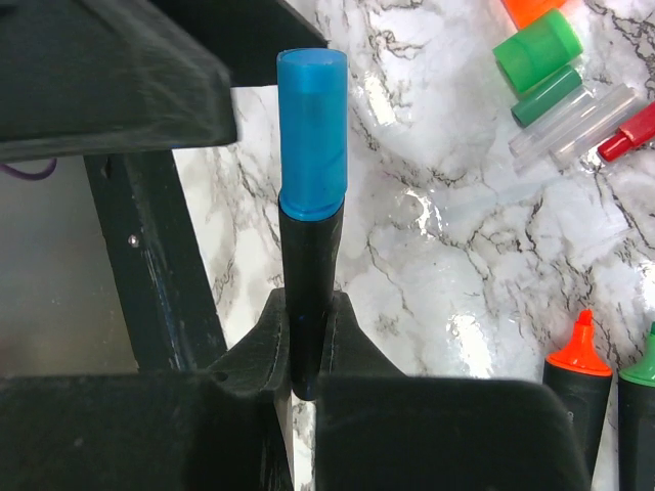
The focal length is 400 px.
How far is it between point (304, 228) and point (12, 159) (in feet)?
0.187

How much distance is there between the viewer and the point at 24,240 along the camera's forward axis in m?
0.487

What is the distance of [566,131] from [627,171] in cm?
3.2

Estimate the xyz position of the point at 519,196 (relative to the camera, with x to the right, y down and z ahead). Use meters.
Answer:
(0.097, -0.026, 0.204)

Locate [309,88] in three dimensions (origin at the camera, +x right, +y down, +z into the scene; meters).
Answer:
(-0.004, -0.031, 0.079)

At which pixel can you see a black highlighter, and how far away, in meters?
[308,266], 0.103 meters

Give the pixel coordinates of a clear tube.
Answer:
(573, 123)

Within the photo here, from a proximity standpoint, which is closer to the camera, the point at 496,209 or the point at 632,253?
the point at 632,253

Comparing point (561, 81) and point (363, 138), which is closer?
point (561, 81)

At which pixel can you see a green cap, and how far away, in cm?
(537, 48), 18.4 cm

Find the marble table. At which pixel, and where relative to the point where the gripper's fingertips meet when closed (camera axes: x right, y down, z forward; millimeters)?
(440, 257), offset (68, -14, 78)

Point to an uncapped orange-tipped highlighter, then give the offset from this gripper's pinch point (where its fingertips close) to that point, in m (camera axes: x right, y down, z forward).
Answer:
(575, 384), offset (0.119, 0.043, 0.033)

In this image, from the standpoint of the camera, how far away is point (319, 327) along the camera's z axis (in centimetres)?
10.8

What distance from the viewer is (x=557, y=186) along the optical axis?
0.641 ft

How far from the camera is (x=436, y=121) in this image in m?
0.223

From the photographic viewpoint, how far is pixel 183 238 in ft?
1.109

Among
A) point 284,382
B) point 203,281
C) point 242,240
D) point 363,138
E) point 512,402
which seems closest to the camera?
point 512,402

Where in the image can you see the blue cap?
[312,127]

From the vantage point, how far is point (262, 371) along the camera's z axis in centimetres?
7.8

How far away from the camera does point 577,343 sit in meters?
0.185

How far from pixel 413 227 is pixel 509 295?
63 millimetres

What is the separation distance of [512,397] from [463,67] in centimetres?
21.9

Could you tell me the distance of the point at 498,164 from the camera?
0.208m
